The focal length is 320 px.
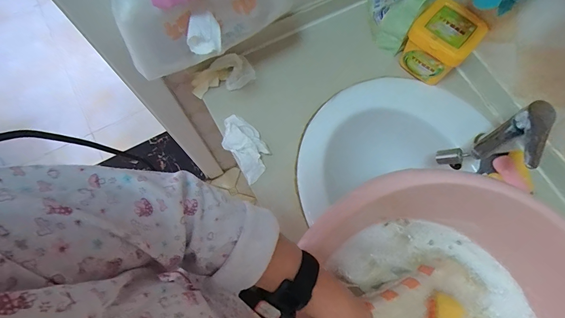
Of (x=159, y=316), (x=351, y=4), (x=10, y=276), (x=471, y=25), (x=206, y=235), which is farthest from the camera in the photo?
(x=351, y=4)

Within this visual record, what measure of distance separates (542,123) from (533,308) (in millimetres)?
297

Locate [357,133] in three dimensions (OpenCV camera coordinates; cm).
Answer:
(15.2, -5.2, 64.7)

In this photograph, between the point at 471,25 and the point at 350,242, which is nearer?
the point at 350,242

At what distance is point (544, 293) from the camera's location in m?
0.497

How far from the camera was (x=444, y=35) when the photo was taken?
1.968 ft

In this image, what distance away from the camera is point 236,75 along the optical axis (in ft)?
2.209

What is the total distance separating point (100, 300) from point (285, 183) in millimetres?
443

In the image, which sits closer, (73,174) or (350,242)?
(73,174)

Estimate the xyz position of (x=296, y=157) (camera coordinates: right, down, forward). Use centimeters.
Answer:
(2.8, -0.3, 63.9)

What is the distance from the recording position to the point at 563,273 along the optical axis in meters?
0.475

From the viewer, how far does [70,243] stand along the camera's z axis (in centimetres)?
21.0

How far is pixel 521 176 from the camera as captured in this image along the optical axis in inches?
24.03

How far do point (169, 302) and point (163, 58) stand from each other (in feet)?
1.247

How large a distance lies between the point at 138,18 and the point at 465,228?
0.598 meters

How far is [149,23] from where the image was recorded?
42.3cm

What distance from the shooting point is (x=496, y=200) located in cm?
50.4

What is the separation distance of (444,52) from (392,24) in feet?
0.372

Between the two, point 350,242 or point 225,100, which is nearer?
point 350,242

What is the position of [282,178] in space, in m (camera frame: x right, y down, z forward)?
(-0.001, 0.038, 0.623)

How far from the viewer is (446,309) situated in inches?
17.00

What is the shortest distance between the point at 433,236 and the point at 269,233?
1.223 feet

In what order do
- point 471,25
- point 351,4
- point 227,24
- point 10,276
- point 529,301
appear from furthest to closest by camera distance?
1. point 351,4
2. point 471,25
3. point 529,301
4. point 227,24
5. point 10,276
